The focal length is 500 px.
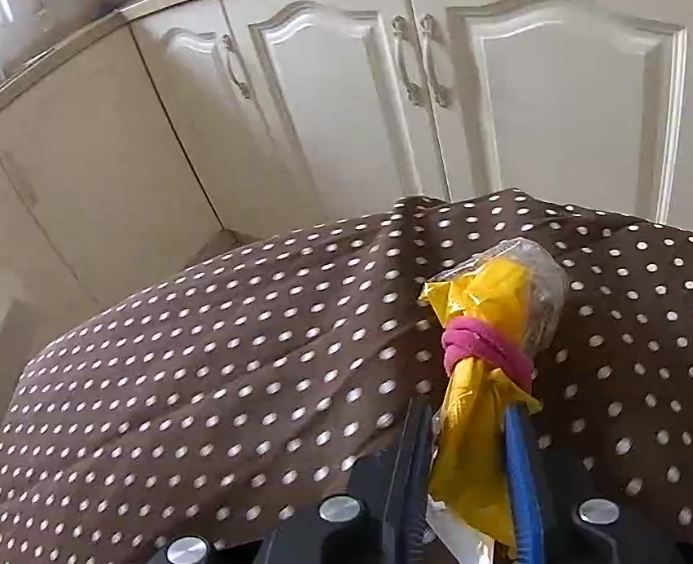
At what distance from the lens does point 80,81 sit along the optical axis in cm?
99.7

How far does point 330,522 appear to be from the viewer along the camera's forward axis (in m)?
0.075

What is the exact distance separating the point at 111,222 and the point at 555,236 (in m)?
1.215

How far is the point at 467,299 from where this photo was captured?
132mm

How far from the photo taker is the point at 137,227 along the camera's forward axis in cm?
124.2

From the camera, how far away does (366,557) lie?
70mm

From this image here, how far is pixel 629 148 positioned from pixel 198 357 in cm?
56.5

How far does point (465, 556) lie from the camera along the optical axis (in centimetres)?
11.2

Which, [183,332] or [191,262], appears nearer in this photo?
[183,332]

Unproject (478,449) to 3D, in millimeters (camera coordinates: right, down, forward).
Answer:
(29, 39, 108)

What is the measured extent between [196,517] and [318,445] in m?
0.051

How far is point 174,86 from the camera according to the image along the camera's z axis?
1106 mm

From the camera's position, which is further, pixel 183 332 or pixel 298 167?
pixel 298 167

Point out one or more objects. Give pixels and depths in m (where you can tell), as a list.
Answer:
- pink band (485, 350)
- yellow wrapper (479, 411): 0.113 m

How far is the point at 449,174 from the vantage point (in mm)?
779

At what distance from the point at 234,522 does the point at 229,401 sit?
1.91 inches

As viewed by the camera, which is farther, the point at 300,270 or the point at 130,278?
the point at 130,278

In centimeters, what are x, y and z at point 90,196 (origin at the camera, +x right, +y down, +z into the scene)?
(-63.9, -20.3, 111.0)
